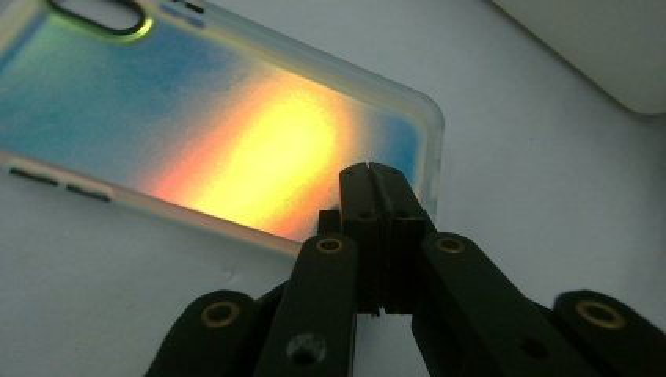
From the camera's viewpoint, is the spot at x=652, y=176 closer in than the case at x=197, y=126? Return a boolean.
false
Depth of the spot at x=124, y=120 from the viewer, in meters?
0.11 m
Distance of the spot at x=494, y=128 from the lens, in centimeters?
15 cm
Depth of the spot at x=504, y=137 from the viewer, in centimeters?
15 cm
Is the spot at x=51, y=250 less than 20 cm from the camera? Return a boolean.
true
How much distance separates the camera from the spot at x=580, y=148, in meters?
0.16 m
